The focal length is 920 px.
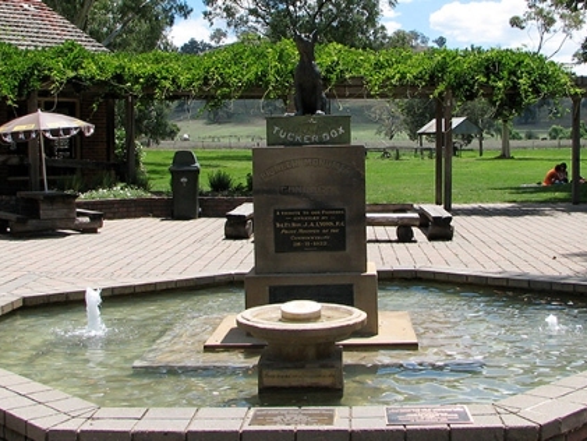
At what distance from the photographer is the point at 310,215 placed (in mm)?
6843

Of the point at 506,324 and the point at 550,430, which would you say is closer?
the point at 550,430

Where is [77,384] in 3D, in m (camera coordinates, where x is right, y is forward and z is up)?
(-1.35, 5.72, -1.02)

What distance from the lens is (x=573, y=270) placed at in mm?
9906

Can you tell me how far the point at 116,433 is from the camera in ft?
13.7

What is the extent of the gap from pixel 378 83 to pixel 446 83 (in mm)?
1317

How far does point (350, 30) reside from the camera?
50.5 m

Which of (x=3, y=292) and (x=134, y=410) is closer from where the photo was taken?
(x=134, y=410)

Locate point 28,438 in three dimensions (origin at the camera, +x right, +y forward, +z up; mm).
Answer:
(-1255, 4350, -1033)

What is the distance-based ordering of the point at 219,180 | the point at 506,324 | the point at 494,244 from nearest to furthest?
the point at 506,324 < the point at 494,244 < the point at 219,180

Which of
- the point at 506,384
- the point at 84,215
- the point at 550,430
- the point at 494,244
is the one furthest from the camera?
the point at 84,215

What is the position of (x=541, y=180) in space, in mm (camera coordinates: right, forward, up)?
(8075, 29801, 1293)

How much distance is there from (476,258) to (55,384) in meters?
6.47

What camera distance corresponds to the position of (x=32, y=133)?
1472 cm

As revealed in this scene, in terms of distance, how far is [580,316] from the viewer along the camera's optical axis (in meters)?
7.53

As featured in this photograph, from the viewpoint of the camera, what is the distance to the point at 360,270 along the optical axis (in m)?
6.93

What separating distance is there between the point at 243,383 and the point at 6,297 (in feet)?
10.9

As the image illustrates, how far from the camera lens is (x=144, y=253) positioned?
475 inches

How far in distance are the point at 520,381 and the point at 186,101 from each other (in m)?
14.2

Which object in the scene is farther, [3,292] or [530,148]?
[530,148]

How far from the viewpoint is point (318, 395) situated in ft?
17.4

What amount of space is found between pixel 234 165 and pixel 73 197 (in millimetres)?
25822

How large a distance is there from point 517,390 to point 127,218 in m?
13.4
